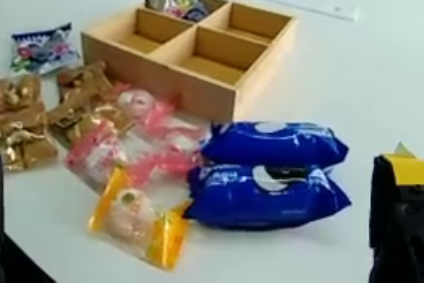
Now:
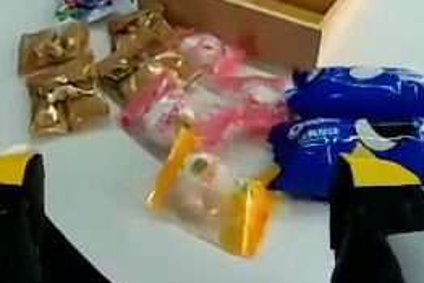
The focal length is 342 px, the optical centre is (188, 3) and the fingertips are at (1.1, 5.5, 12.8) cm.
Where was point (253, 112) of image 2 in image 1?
[173, 158]
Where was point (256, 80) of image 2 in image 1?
[178, 131]
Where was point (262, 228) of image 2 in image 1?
[179, 248]
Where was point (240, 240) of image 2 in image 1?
[160, 256]
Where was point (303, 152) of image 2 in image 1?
[209, 190]
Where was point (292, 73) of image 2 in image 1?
[210, 125]
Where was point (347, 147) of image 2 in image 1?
[244, 187]
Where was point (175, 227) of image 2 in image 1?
[110, 245]
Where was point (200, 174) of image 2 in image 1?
[129, 205]
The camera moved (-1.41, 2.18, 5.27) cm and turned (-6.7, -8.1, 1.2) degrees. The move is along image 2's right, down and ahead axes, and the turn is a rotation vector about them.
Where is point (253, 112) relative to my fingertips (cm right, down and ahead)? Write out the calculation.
In image 1: (173, 158)
Lens distortion: too large to triangulate
Depth: about 20.6 cm
Right of the camera: about 4.1 cm
Down from the camera: about 6.9 cm
From the fingertips = (right, down, depth) - fingertips = (4.1, 6.9, 20.6) - (1.1, 5.5, 12.8) = (3.0, 1.4, 7.8) cm
Between the fingers? no
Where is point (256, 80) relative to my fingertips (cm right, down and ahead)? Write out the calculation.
In image 1: (178, 131)
Lens distortion: small
Without the rotation = (178, 131) rotated by (6.7, 8.1, -1.2) degrees = (228, 87)
Disparity in x = 228 - 256 = -28 px
Pixels from centre = 228 - 188 = 40 px
Depth = (focal length * move right - pixels from centre * move ahead) / disparity = (342 * (-1.41) - 40 * 5.27) / (-28) = (-482.22 - 210.8) / (-28) = -693.02 / (-28) = 24.8 cm
Right of the camera: about 5.1 cm
Down from the camera: about 5.7 cm
From the fingertips = (right, down, depth) - fingertips = (5.1, 5.7, 24.8) - (1.1, 5.5, 12.8) = (4.0, 0.2, 12.0) cm
Between the fingers? no
